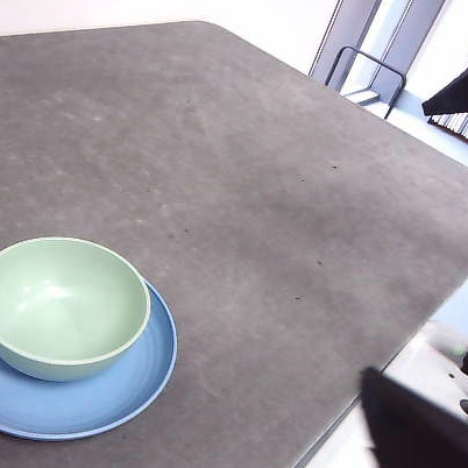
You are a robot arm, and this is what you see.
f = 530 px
### Suppose a camera move to centre the green bowl at <62, 304> is too large. Which side of centre will the green bowl at <62, 304> end up on, left or right? Answer in JSON.
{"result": "right"}

### Of the two sideways gaps around the green bowl at <62, 304>, is the gap to the left border the smaller one? Answer in JSON.
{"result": "yes"}

